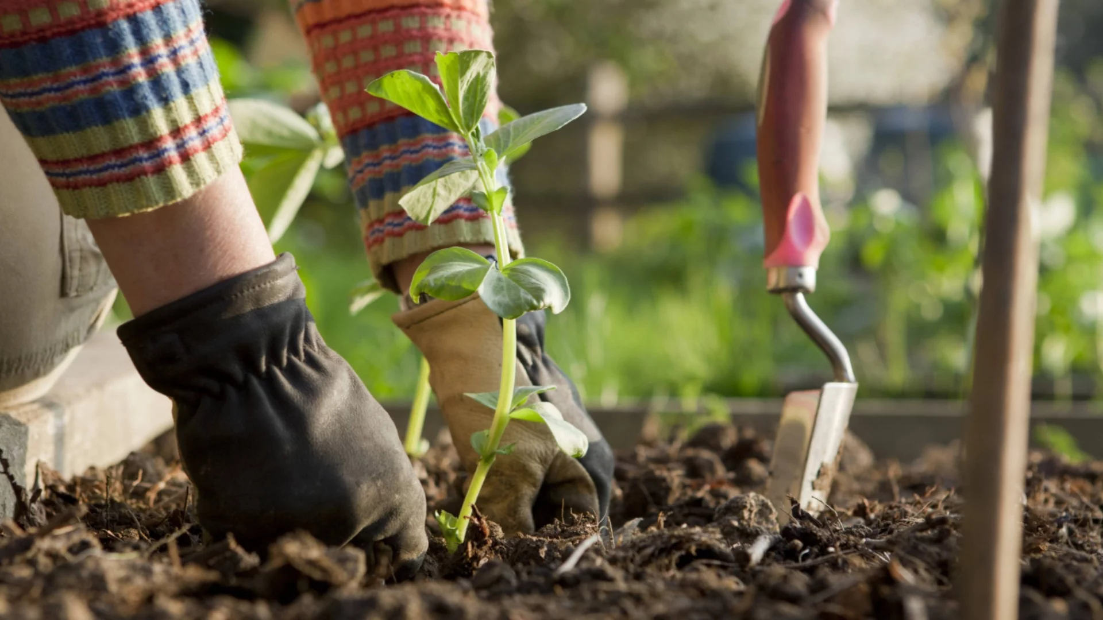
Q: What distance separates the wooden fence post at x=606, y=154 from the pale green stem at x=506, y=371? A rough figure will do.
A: About 332 centimeters.
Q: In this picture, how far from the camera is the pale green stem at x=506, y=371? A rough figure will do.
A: That's 65 centimeters.
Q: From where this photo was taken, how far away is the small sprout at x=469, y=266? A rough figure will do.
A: 62 centimeters or so.
